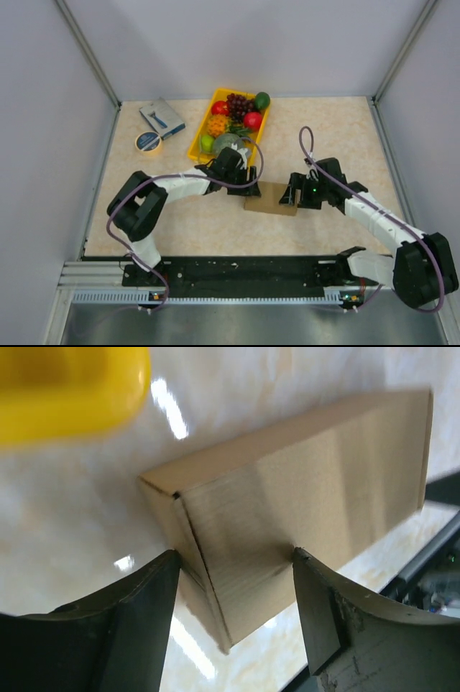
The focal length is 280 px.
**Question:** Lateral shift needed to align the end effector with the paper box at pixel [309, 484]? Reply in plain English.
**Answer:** The left/right gap between the gripper fingers and the paper box at pixel [309, 484] measures 36 mm right.

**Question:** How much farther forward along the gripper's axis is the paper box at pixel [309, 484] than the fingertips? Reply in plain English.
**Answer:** The gripper's remaining advance to be level with the paper box at pixel [309, 484] is 22 mm.

